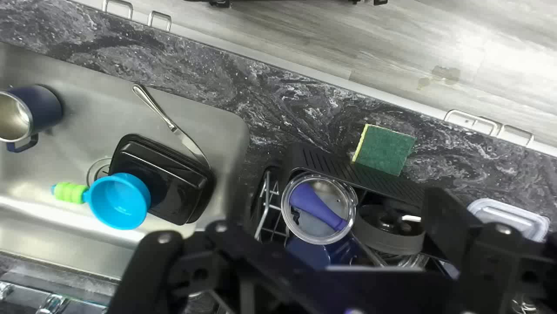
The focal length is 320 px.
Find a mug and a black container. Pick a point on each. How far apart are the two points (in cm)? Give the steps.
Mug: pixel (44, 106), depth ≈ 59.9 cm
Black container: pixel (167, 180), depth ≈ 65.0 cm
Gap in the image plane ≈ 25.7 cm
Depth gap = 65.0 − 59.9 = 5.1 cm
Total distance = √(gap in the image plane² + depth gap²) = √(25.7² + 5.1²) = 26.2 cm
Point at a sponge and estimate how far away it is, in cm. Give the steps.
Position in the image: (384, 150)
Edge pixels: (359, 141), (407, 157)
Apparent span = √((407 − 359)² + (157 − 141)²) = 51 px
Actual span ≈ 8.4 cm
Depth = focal length × actual span / apparent span = 320 × 8.4 / 51 = 52.7 cm
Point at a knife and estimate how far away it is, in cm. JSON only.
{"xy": [163, 116], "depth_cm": 64.2}
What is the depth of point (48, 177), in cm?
69.8
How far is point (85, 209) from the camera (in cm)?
72.3
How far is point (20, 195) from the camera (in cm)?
71.3
